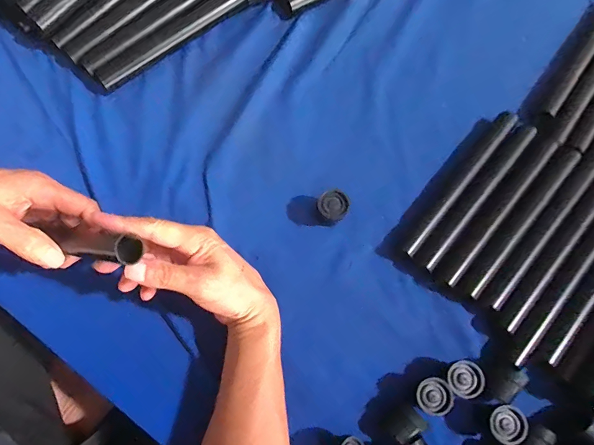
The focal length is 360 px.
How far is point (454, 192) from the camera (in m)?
0.403
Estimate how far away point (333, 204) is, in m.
0.382
